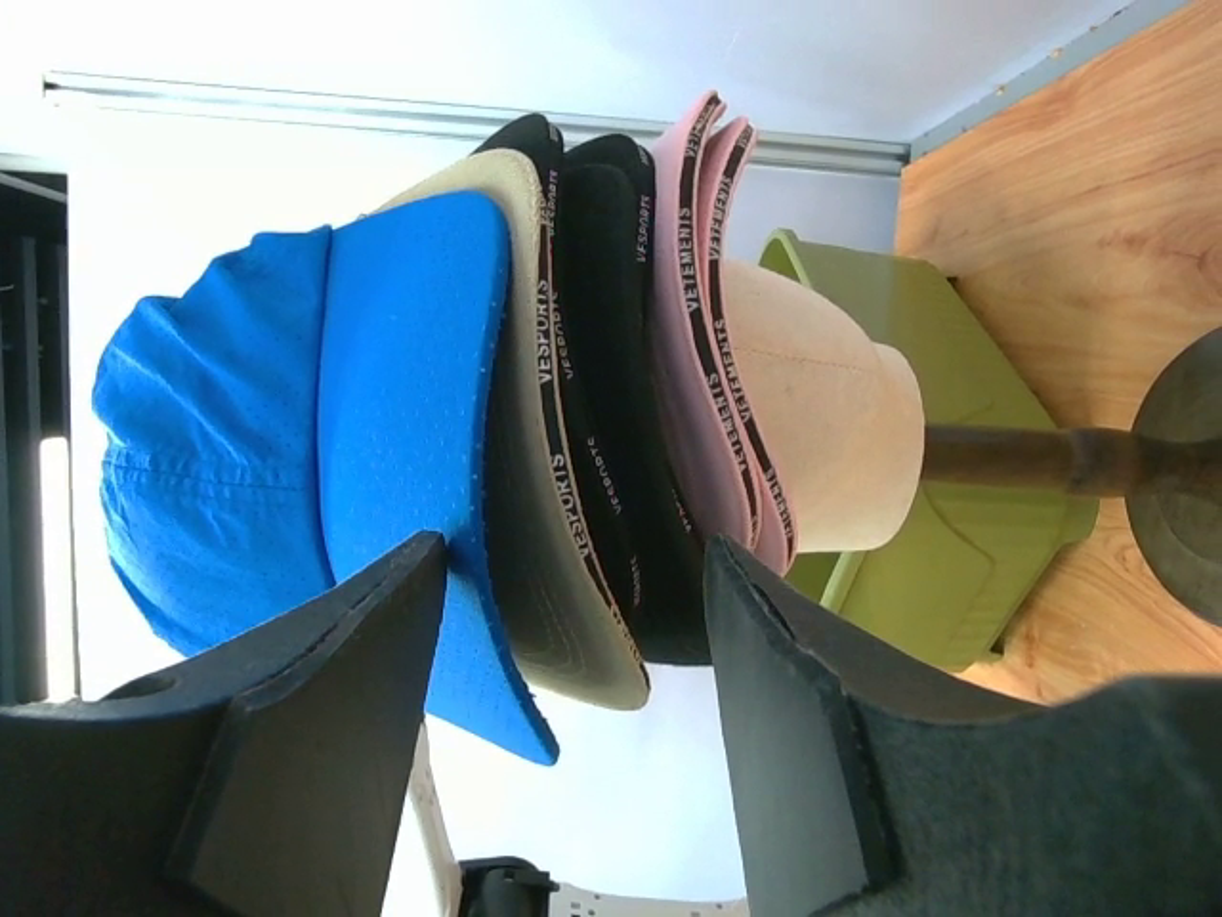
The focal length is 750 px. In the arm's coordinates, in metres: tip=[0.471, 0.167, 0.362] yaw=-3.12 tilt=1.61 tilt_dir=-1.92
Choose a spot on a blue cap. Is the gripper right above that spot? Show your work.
Blue cap: at (291, 409)
Where the gripper would land: (573, 551)
Gap right in the image ≈ -0.006 m
Gap up in the image ≈ 0.061 m
Image right, in the arm's axes = (cos(yaw), sin(yaw)) = (cos(-3.12), sin(-3.12)) = (-1.000, -0.022)
Image up, in the arm's axes = (-sin(yaw), cos(yaw)) = (0.022, -1.000)
Move = gap right * image right + gap up * image up = -0.006 * (-1.000, -0.022) + 0.061 * (0.022, -1.000) = (0.007, -0.061) m
Target = tip + move = (0.471, 0.167) + (0.007, -0.061) = (0.478, 0.106) m
Distance to move = sqrt(0.007^2 + (-0.061)^2) = 0.061 m
Lined up (within 0.02 m)? 0.061 >= 0.02, so no
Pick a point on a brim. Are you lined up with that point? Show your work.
Brim: at (575, 650)
Where the gripper would land: (573, 551)
Gap right in the image ≈ -0.026 m
Gap up in the image ≈ 0.001 m
Image right, in the arm's axes = (cos(yaw), sin(yaw)) = (cos(-3.12), sin(-3.12)) = (-1.000, -0.022)
Image up, in the arm's axes = (-sin(yaw), cos(yaw)) = (0.022, -1.000)
Move = gap right * image right + gap up * image up = -0.026 * (-1.000, -0.022) + 0.001 * (0.022, -1.000) = (0.026, 0.000) m
Target = tip + move = (0.471, 0.167) + (0.026, 0.000) = (0.497, 0.167) m
Distance to move = sqrt(0.026^2 + 0.000^2) = 0.026 m
Lined up (within 0.02 m)? 0.026 >= 0.02, so no
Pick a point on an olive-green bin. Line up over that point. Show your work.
Olive-green bin: at (944, 587)
Where the gripper would land: (573, 551)
Gap right in the image ≈ -0.203 m (measured in the arm's xy plane; from this camera angle, the point appears right of the landing spot)
Gap up in the image ≈ 0.279 m (measured in the arm's xy plane; from this camera angle, the point appears below the landing spot)
Image right, in the arm's axes = (cos(yaw), sin(yaw)) = (cos(-3.12), sin(-3.12)) = (-1.000, -0.022)
Image up, in the arm's axes = (-sin(yaw), cos(yaw)) = (0.022, -1.000)
Move = gap right * image right + gap up * image up = -0.203 * (-1.000, -0.022) + 0.279 * (0.022, -1.000) = (0.209, -0.275) m
Target = tip + move = (0.471, 0.167) + (0.209, -0.275) = (0.680, -0.108) m
Distance to move = sqrt(0.209^2 + (-0.275)^2) = 0.345 m
Already lined up (within 0.02 m)? 0.345 >= 0.02, so no
